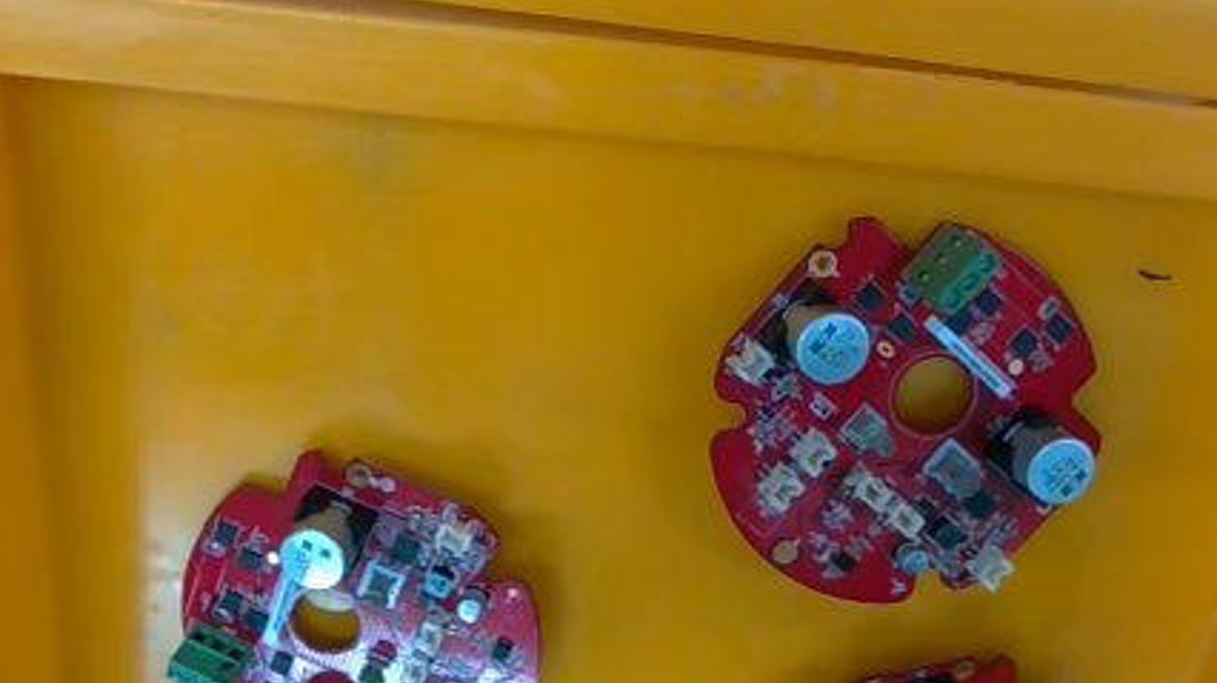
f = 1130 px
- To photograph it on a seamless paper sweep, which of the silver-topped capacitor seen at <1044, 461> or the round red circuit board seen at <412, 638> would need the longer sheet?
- The round red circuit board.
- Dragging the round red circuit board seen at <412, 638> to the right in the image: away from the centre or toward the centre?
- Toward the centre.
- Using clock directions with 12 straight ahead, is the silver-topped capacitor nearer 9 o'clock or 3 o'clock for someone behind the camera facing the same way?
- 3 o'clock.
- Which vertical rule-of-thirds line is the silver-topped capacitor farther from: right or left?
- Left.
